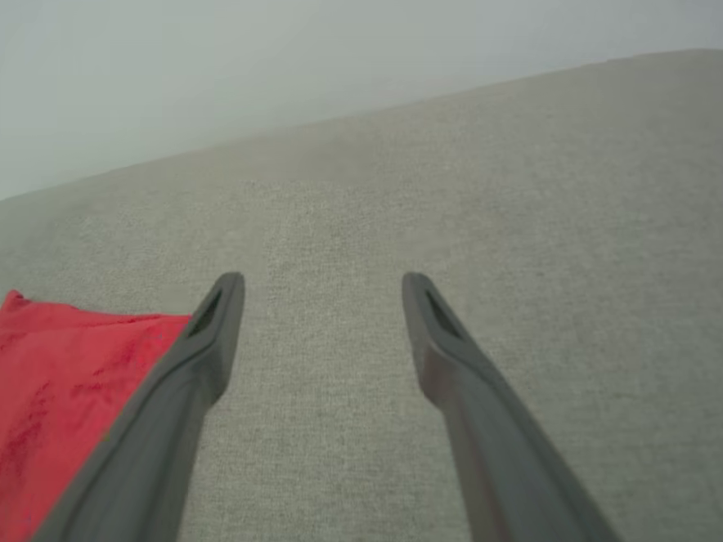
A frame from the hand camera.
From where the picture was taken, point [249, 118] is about 0.612 metres away.
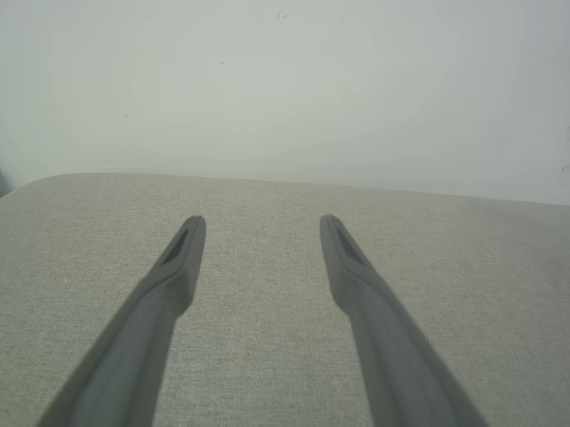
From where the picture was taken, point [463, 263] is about 0.328 metres away.
